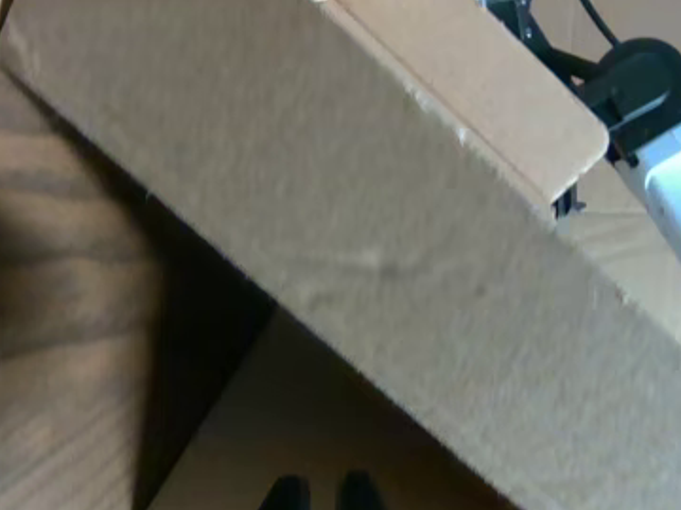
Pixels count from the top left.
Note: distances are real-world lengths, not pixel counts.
### need distance the spot at pixel <335, 121> to the spot at pixel <426, 210>
1.7 cm

### Estimate the distance from the camera to the spot at pixel <52, 74>.
9.5 cm

### Tell me how far into the scene the spot at pixel <335, 121> sits, measured from the camera.
8.4 cm

### I'm trying to figure out how much farther back the spot at pixel <135, 286> is than the spot at pixel <309, 99>. Any idea?
5.6 cm

### What's the depth of the spot at pixel <91, 42> in this frame?
9.1 cm

### Please tell me the depth of the spot at pixel <311, 146> as seen from the camera.
8.6 cm

### Estimate how far from the lens the spot at pixel <426, 210> is.
8.5 cm

### Determine the distance from the spot at pixel <309, 99> to the spot at pixel <91, 42>.
3.5 cm

